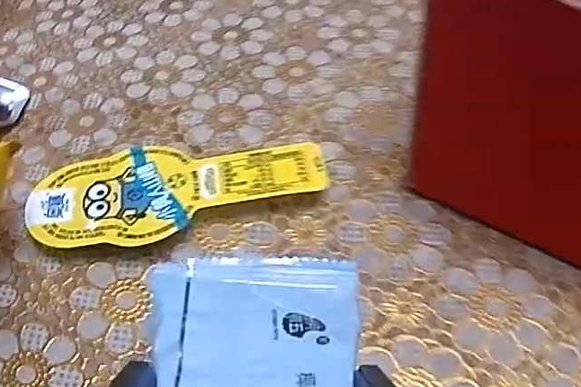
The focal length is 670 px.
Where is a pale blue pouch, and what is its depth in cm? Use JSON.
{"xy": [256, 342], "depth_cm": 14.9}
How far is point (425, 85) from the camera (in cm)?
22.2
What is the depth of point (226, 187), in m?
0.26
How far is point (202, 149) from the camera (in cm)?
29.3
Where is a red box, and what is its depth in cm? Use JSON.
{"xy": [571, 127], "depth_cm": 19.1}
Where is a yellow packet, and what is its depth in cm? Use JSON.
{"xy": [136, 196], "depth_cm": 26.3}
